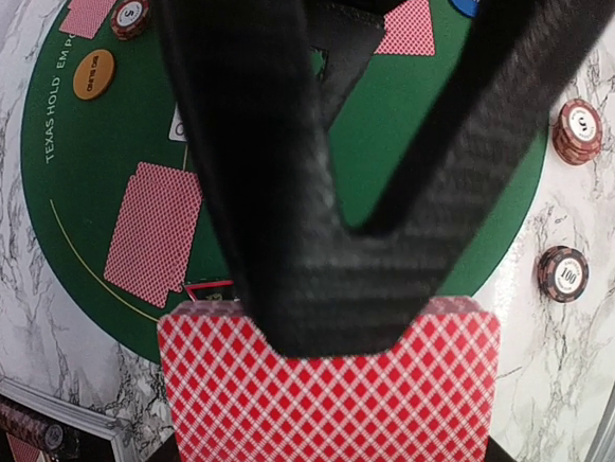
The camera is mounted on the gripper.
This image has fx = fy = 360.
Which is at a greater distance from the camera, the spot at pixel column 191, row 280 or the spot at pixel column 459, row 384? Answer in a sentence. Seen from the camera, of the spot at pixel column 191, row 280 and the spot at pixel column 459, row 384 the further one is the spot at pixel column 191, row 280.
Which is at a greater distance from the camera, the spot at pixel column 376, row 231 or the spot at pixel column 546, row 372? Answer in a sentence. Seen from the camera, of the spot at pixel column 376, row 231 and the spot at pixel column 546, row 372 the further one is the spot at pixel column 546, row 372.
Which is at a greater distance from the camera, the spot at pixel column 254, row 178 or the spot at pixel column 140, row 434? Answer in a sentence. Seen from the camera, of the spot at pixel column 254, row 178 and the spot at pixel column 140, row 434 the further one is the spot at pixel column 140, row 434.
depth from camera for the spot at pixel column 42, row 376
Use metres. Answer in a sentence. Measured from the camera, the spot at pixel column 42, row 376 is 0.277 m away.
